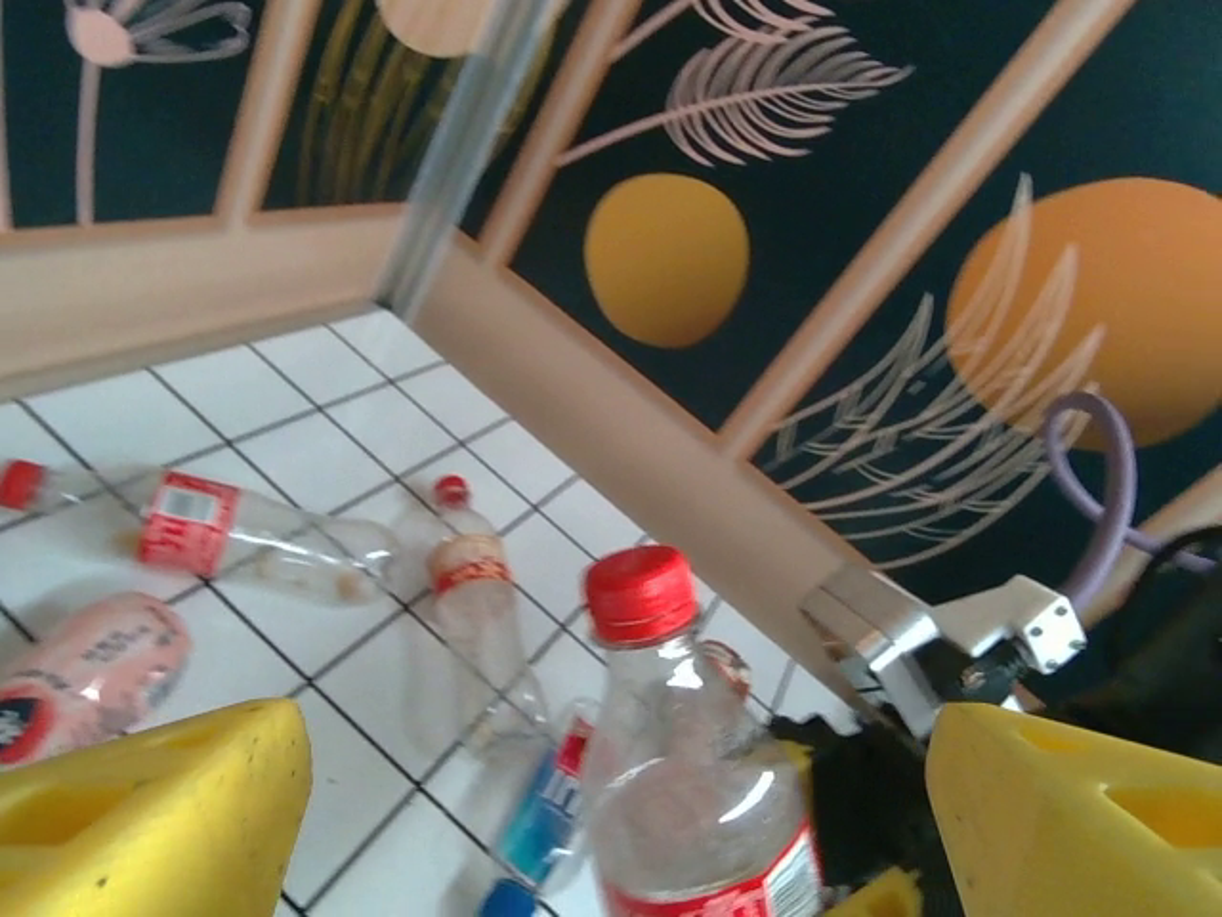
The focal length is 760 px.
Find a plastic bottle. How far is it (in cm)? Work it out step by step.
Position in the image: (205, 524)
Opposite edges: (187, 570), (209, 479)
Size in pixels = √((209 − 187)² + (570 − 479)²) = 94 px
Physical size ≈ 6.1 cm
Depth = focal length × physical size ÷ size in pixels = 760 × 6.1 ÷ 94 = 49.3 cm
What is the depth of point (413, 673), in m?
0.547
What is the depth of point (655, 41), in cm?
71.2
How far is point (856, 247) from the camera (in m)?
0.698
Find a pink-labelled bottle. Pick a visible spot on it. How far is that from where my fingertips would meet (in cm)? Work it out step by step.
Where the fingertips would meet: pixel (618, 738), depth ≈ 9.4 cm
Pink-labelled bottle: pixel (472, 581), depth ≈ 56.3 cm
Ahead = object depth − fingertip depth = 56.3 − 9.4 = 46.9 cm
Right of the fingertips ≈ -10.2 cm
Down from the fingertips ≈ 5.4 cm
Straight-line distance = √(ahead² + right² + down²) = √(46.9² + (-10.2)² + 5.4²) = 48.3 cm
